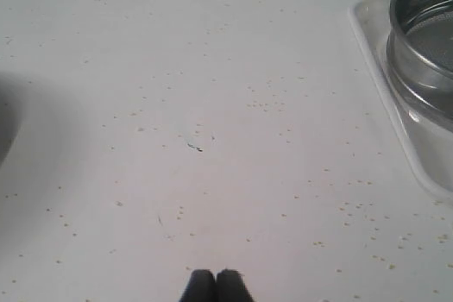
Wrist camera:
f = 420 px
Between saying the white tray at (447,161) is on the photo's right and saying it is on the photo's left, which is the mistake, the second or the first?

The second.

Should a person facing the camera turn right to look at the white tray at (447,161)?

No.

